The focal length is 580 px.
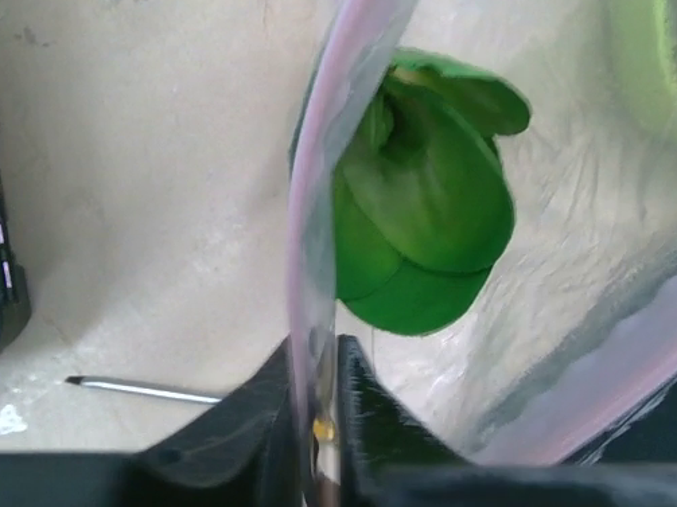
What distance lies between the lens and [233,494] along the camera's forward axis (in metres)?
0.044

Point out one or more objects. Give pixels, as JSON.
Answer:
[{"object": "pink zipper", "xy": [304, 205]}]

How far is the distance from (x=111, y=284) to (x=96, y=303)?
0.014 m

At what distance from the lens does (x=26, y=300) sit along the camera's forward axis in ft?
1.109

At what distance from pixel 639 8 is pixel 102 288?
1.300 feet

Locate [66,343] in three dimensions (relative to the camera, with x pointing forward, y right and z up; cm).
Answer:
(35.5, -16.5, -5.5)

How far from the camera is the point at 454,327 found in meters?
0.405

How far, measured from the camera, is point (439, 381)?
40.2 centimetres

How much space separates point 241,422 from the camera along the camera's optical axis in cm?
8.6

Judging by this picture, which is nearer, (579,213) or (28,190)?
(28,190)

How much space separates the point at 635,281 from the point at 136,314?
36.1cm

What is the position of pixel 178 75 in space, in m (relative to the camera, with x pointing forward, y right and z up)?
(0.377, -0.104, 0.115)

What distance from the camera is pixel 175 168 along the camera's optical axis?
0.374m

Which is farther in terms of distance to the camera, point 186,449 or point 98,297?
point 98,297

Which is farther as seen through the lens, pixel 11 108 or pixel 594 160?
pixel 594 160

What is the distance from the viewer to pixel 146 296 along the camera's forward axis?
1.200 feet

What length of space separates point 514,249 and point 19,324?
1.065ft

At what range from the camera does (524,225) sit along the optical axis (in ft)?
1.380
